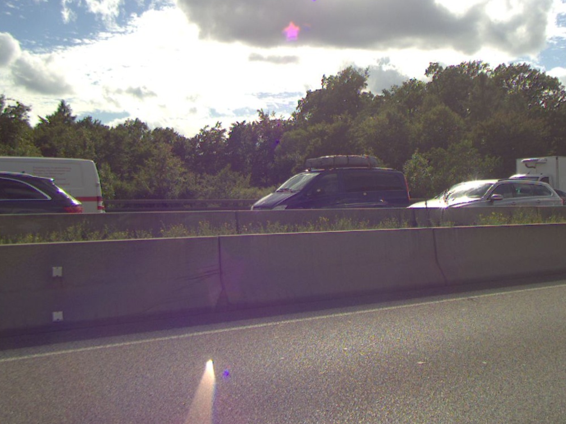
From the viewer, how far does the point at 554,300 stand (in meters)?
7.00

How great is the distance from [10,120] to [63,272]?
31631 mm

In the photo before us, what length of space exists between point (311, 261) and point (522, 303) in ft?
8.51

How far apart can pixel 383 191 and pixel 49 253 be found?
494 inches

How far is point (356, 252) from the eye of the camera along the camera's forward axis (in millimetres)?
7535

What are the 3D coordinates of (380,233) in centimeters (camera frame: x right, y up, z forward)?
(136, -29, 781)

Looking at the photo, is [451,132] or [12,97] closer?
[12,97]

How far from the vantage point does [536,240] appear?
9.64 metres

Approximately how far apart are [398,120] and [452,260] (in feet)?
209

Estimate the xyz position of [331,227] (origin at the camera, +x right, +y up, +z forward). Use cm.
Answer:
(63, -20, 737)

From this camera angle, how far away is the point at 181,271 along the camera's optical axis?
6228mm

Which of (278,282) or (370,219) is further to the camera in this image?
(370,219)

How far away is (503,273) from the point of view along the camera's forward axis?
8827 millimetres

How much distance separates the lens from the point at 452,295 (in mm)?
7178

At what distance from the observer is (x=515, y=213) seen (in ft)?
33.7

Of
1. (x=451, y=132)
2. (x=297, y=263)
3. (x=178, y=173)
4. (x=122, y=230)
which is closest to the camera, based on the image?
(x=122, y=230)

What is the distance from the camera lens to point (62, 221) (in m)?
6.77

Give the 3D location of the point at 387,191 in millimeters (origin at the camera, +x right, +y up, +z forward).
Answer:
(3157, 610, 16828)

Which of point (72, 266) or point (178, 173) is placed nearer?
point (72, 266)

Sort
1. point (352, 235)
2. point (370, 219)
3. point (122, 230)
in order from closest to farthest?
point (122, 230) < point (352, 235) < point (370, 219)

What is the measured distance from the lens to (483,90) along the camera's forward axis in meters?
72.5

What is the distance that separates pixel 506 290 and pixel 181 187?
30032mm

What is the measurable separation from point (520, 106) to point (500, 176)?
20792 millimetres
